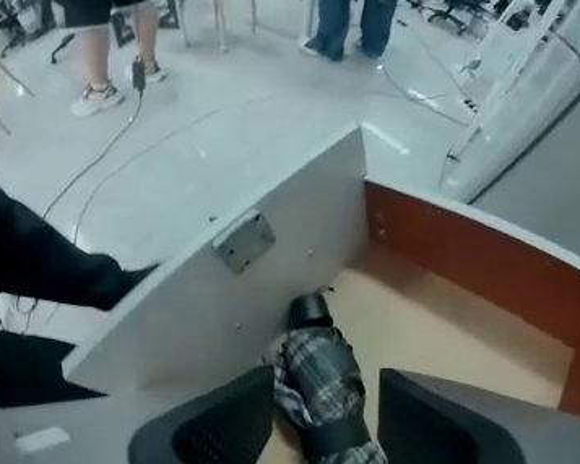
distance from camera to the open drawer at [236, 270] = 0.181 m
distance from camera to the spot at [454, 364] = 0.176 m
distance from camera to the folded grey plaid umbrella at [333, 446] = 0.142 m
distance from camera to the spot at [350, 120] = 1.058 m
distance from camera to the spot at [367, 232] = 0.286 m
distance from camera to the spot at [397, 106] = 1.130 m
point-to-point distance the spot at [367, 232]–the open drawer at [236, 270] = 0.172 m
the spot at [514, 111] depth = 0.436 m
